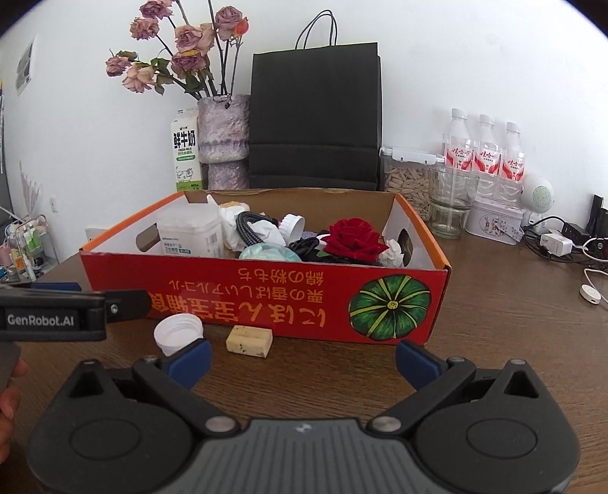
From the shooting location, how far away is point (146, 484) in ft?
0.109

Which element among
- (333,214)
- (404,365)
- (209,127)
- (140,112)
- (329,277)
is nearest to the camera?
(404,365)

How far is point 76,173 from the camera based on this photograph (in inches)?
34.91

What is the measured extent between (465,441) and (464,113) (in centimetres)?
58.1

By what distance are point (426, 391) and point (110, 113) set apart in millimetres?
1137

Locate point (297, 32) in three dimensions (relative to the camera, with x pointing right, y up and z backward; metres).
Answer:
(-0.018, 0.544, -0.461)

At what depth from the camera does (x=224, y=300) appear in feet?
0.693

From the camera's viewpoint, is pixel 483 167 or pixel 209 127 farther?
pixel 209 127

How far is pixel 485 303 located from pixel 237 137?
53.3 centimetres

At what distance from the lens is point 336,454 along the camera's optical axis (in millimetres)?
46

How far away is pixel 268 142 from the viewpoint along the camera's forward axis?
1.669 ft

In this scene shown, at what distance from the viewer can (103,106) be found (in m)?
0.693

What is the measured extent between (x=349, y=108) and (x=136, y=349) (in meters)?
0.474

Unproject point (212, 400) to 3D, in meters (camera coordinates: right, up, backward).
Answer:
(-0.062, -0.084, -0.169)

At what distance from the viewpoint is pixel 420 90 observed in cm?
45.8

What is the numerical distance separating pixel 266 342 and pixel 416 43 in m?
0.624

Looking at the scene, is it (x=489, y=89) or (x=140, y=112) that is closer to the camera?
(x=489, y=89)

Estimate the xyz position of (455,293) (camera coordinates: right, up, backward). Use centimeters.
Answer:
(16.5, -2.0, -28.0)

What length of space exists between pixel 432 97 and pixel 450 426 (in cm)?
61.5

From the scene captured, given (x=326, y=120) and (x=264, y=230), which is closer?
(x=264, y=230)

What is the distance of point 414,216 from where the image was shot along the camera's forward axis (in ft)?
0.916

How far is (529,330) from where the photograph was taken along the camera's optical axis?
0.216m

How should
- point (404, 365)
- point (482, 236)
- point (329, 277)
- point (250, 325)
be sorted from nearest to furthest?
point (404, 365), point (329, 277), point (250, 325), point (482, 236)
